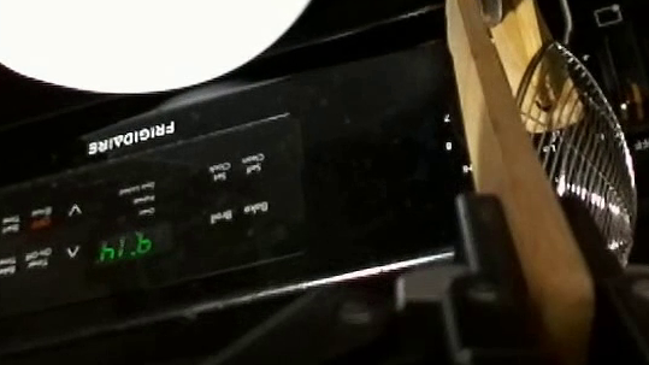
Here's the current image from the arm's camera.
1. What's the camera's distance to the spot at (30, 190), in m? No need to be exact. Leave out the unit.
0.59
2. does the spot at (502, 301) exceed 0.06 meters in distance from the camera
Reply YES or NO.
YES
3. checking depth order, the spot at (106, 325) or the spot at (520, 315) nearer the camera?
spot at (520, 315)
